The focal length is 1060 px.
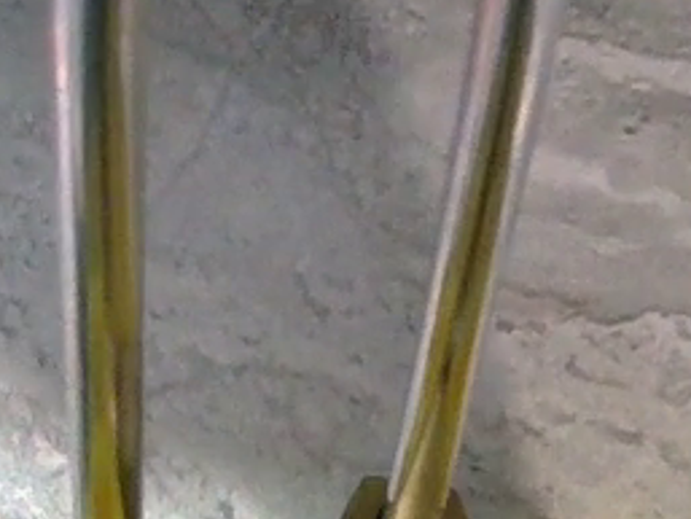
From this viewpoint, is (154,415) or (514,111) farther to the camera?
(154,415)

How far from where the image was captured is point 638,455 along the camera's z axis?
9.1 cm

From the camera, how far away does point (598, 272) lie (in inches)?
3.62

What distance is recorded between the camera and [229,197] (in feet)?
0.332

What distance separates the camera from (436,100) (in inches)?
3.77

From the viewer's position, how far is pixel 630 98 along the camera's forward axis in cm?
9.1

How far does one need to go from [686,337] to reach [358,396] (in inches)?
1.16

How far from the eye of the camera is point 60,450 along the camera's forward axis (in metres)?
0.106

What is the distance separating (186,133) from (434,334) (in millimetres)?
42

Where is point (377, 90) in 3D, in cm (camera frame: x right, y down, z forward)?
(0.3, -1.6, 9.7)

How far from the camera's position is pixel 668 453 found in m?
0.091

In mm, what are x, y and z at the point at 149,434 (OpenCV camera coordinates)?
(-19, 17, 103)

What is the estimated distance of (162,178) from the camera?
103 millimetres

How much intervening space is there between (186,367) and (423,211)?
0.028m

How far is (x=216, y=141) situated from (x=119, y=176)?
4.6 centimetres

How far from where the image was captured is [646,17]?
0.298ft

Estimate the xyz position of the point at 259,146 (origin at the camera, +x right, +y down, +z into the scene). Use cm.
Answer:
(-0.8, -1.1, 10.0)

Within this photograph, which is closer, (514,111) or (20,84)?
(514,111)

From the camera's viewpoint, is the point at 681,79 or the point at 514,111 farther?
the point at 681,79

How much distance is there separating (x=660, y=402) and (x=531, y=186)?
0.071ft

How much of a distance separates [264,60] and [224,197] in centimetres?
1.4
